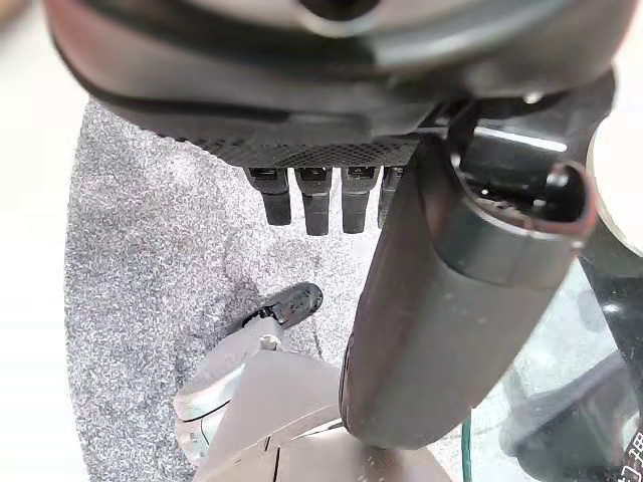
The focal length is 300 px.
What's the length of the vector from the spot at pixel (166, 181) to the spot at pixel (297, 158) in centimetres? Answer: 59.2 cm or so.
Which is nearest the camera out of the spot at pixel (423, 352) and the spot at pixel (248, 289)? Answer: The spot at pixel (423, 352).
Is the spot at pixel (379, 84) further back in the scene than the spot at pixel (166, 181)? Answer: No.
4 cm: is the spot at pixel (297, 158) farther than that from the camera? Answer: Yes.
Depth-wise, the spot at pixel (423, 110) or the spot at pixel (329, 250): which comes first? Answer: The nearer one is the spot at pixel (423, 110).
